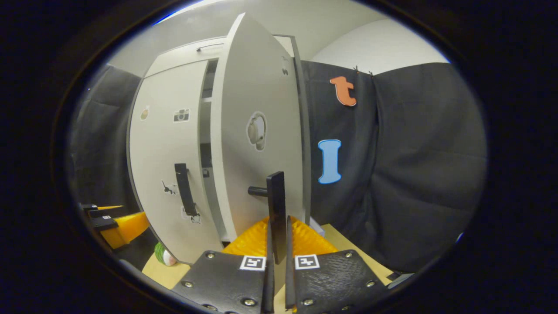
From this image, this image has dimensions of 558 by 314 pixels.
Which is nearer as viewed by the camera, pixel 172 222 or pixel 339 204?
pixel 172 222

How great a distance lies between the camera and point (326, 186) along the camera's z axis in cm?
90.8

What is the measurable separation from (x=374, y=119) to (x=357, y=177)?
1.694 feet

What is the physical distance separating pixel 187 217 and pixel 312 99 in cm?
93.3

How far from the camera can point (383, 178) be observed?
821 millimetres

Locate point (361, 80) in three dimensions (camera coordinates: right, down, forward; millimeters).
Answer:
(657, -733, 798)

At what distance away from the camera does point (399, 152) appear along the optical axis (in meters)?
0.688

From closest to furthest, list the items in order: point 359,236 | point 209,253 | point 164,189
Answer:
point 209,253, point 164,189, point 359,236

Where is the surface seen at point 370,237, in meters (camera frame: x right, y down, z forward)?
(0.878, 0.842, 0.944)

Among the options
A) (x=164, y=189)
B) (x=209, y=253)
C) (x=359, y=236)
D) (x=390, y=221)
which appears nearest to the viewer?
(x=209, y=253)

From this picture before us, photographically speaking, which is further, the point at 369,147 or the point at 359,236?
the point at 359,236

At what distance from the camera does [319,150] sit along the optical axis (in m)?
0.852

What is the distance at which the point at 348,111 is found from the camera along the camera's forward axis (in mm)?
831

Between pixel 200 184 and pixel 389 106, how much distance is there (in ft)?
3.959

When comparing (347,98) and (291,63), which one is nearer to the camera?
(291,63)

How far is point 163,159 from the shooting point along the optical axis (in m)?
0.274

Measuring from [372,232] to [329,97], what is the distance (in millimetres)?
1374

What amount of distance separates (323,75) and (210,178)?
40.24 inches

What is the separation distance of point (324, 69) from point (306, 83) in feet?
0.814

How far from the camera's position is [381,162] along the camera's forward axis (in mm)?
840

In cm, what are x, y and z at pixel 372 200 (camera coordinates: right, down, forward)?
(78.1, 38.1, 94.2)

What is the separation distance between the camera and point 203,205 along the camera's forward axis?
310 millimetres

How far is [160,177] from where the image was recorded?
276 mm
